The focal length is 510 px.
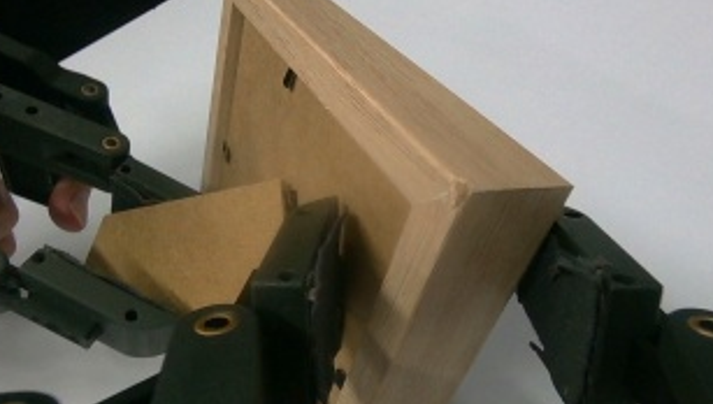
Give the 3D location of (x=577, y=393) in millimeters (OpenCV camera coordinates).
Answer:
(34, 30, 75)

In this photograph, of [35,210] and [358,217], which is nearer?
[358,217]

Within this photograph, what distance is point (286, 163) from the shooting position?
0.141 metres

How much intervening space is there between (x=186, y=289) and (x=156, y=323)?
1.3 cm

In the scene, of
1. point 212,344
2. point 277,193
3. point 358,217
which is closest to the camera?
point 212,344

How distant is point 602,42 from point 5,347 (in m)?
0.319

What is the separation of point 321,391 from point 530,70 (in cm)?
21.4

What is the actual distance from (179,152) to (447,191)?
256 millimetres

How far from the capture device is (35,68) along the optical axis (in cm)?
15.9

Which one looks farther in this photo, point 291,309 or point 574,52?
point 574,52

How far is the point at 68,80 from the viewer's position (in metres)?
0.163

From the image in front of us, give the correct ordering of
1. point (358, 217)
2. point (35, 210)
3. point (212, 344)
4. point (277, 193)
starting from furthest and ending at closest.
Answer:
1. point (35, 210)
2. point (277, 193)
3. point (358, 217)
4. point (212, 344)

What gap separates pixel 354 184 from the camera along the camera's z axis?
100mm

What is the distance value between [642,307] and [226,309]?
0.059 meters

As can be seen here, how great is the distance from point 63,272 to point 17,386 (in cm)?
13.0

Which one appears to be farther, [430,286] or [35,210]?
[35,210]

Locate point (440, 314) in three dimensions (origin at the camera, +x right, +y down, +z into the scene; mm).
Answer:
(14, 18, 81)

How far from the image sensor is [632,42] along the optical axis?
23.8cm

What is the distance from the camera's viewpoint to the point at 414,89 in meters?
0.100

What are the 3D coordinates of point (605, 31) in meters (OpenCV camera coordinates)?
(0.125, -0.086, 0.249)

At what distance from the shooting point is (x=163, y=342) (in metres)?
0.134

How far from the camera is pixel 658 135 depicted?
0.198m

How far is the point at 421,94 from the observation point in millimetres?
98
